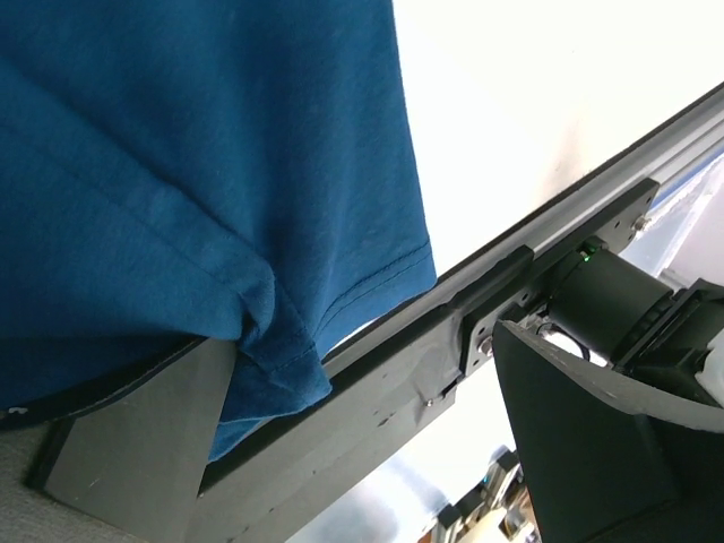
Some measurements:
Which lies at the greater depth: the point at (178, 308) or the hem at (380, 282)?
the hem at (380, 282)

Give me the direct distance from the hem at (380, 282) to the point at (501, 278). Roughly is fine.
112 mm

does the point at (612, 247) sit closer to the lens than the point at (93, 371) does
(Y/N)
N

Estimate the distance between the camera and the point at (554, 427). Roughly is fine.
100 mm

